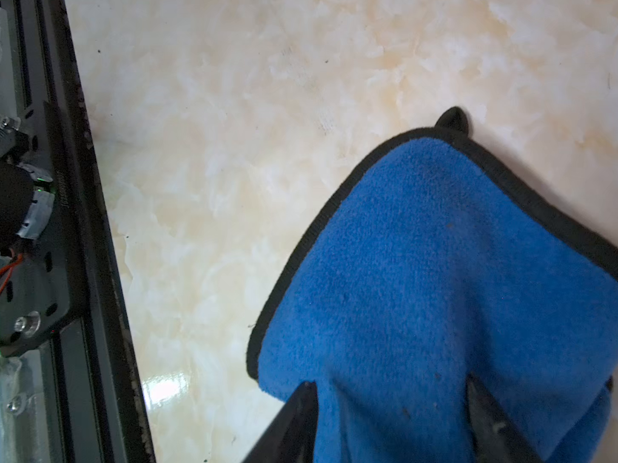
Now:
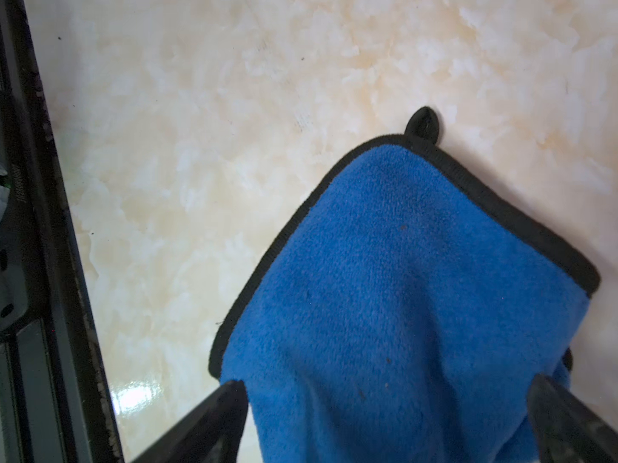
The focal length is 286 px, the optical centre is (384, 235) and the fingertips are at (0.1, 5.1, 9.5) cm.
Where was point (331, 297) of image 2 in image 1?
[371, 301]
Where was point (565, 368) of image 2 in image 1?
[607, 389]
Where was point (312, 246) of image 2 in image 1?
[348, 244]
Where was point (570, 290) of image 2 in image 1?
out of view
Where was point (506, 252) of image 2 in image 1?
[555, 262]
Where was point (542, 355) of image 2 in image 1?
[596, 375]
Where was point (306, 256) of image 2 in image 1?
[342, 255]
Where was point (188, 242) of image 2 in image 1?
[216, 246]
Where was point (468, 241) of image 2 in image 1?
[512, 248]
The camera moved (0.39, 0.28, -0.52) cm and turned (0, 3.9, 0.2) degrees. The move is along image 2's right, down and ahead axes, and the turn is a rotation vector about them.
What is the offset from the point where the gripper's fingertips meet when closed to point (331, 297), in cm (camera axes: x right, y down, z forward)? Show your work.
Same point in image 1: (371, 301)
Lens distortion: small, but non-square pixels can throw off triangulation
Depth by eye ~ 12.2 cm
Right of the camera = (x - centre x) * depth / focal length = (331 - 384) * 12.2 / 286 = -2.3 cm
Down from the camera = (y - centre y) * depth / focal length = (297 - 235) * 12.2 / 286 = 2.6 cm
From the fingertips = (right, down, depth) - fingertips = (-2.3, 2.6, 12.2) - (0.1, 5.1, 9.5) = (-2.4, -2.5, 2.7) cm
If I closed now, would that point be between the fingertips? no
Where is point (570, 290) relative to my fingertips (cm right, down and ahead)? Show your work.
Same point in image 1: out of view, so can't triangulate
Depth by eye ~ 12.1 cm
Right of the camera = (x - centre x) * depth / focal length = (570 - 384) * 12.1 / 286 = 7.9 cm
Down from the camera = (y - centre y) * depth / focal length = (290 - 235) * 12.1 / 286 = 2.3 cm
From the fingertips = (right, down, depth) - fingertips = (7.9, 2.3, 12.1) - (0.1, 5.1, 9.5) = (7.8, -2.8, 2.6) cm
If I closed now, would that point be between the fingertips? no
